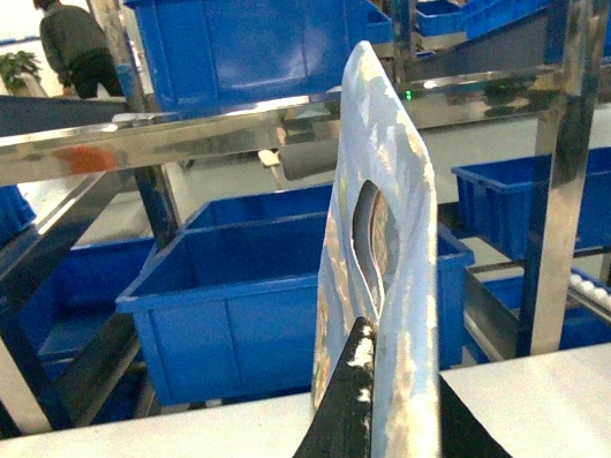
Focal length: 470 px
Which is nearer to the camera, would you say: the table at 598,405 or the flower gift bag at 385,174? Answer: The flower gift bag
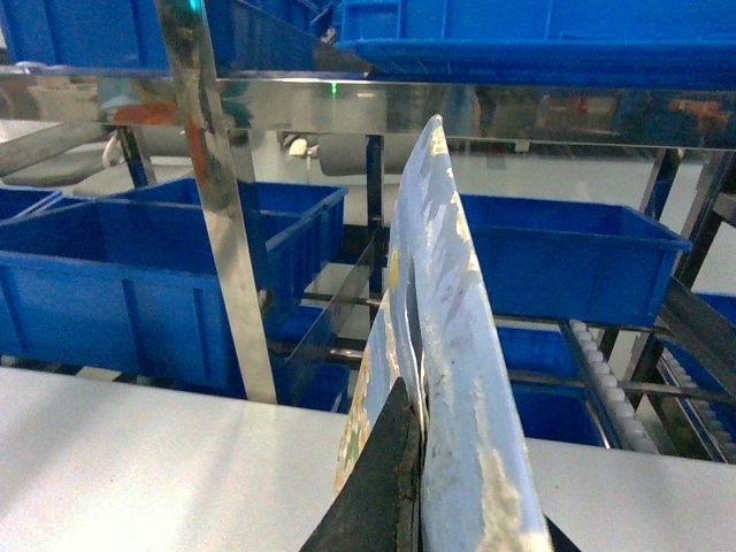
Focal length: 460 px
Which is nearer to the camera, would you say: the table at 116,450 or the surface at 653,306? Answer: The table at 116,450
